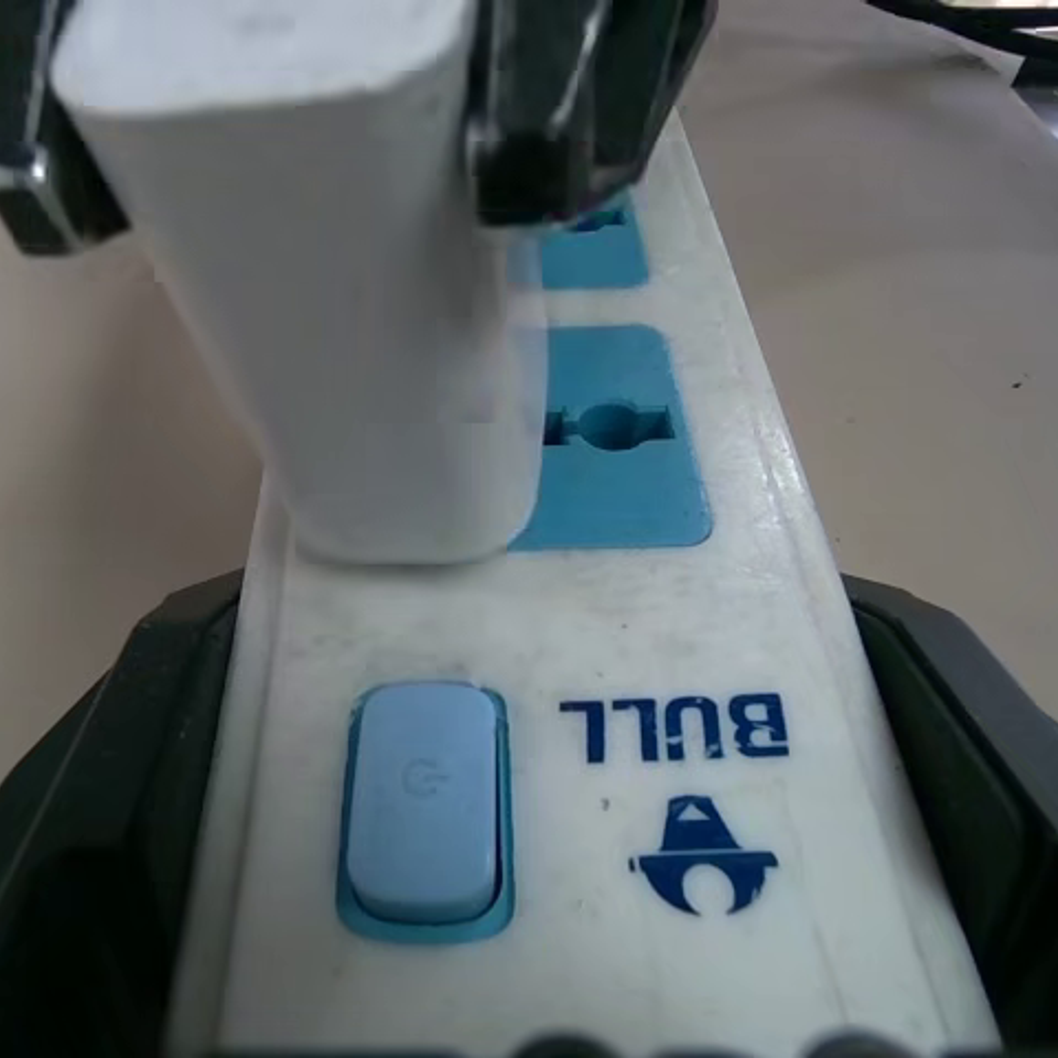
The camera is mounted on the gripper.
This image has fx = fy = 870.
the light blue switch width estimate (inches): 0.5
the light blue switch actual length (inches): 0.7
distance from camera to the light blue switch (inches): 2.7
